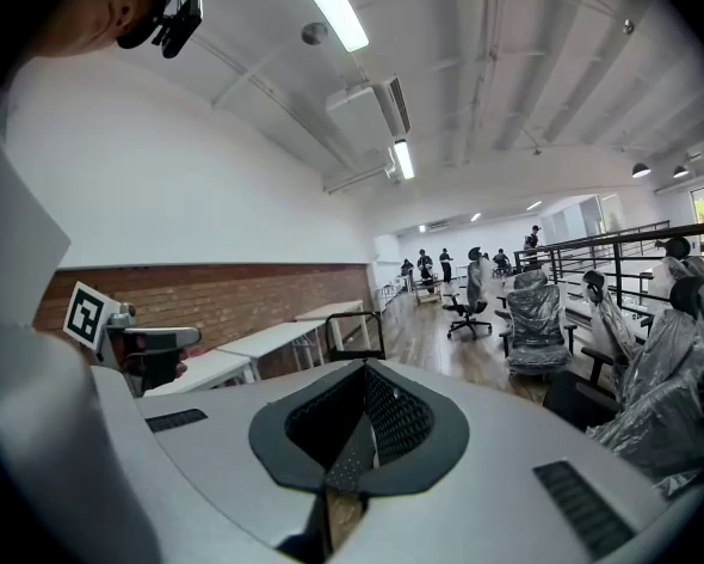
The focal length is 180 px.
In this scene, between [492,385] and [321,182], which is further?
[321,182]

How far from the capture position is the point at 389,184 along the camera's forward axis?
409.8 centimetres

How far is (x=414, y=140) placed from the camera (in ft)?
8.666

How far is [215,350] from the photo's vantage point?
1147 mm

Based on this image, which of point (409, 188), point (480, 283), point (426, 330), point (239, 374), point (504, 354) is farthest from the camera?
point (409, 188)

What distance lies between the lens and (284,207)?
207.2cm

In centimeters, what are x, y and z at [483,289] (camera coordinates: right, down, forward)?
(173.9, 11.9, 203.6)

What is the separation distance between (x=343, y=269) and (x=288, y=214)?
164.9cm

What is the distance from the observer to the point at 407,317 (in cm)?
386.8

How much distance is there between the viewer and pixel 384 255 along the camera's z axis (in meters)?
5.283

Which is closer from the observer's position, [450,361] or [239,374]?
[239,374]

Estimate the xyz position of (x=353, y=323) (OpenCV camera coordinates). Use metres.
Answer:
(0.033, 0.822, 3.537)

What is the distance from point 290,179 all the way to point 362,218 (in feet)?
8.597

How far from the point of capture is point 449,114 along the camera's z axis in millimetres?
1978

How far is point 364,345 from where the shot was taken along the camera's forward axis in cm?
280.2

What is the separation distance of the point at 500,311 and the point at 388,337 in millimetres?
1776

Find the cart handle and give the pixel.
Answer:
[357,330]

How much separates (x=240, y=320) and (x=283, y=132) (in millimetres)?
2301
